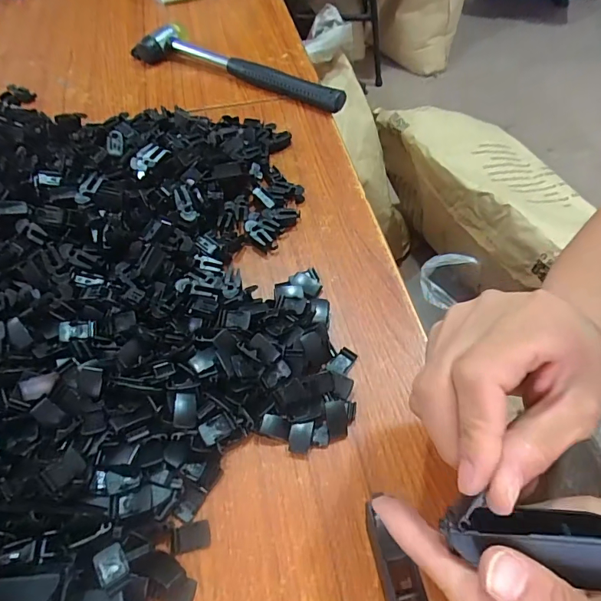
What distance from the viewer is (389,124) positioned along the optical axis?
90.0 cm

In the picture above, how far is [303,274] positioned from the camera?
30.8 cm

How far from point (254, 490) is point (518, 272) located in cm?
63.2

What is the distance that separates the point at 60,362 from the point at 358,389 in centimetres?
17.8

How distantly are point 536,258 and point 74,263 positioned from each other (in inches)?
25.90

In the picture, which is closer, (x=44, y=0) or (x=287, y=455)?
(x=287, y=455)

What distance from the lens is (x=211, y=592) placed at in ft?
0.693

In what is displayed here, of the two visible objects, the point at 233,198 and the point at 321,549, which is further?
the point at 233,198

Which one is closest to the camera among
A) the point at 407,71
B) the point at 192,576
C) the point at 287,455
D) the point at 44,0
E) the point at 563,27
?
the point at 192,576

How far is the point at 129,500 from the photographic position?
0.218m

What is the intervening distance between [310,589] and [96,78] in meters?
0.508

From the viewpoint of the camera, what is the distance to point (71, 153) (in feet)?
1.094

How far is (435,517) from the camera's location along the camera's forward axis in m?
0.226

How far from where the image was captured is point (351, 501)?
0.231m

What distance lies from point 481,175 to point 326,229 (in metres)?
0.615

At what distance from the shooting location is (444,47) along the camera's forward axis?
1.565m

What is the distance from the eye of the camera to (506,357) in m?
0.150

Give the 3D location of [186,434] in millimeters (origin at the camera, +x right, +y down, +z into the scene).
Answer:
(-63, 74, 238)

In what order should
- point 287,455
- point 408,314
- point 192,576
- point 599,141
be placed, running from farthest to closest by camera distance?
point 599,141 → point 408,314 → point 287,455 → point 192,576

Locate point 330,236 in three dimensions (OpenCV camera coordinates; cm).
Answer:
(2.4, -5.0, 33.4)

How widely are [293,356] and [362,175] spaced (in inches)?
25.61

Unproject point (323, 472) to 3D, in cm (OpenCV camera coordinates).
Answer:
(1.3, 9.6, 24.0)
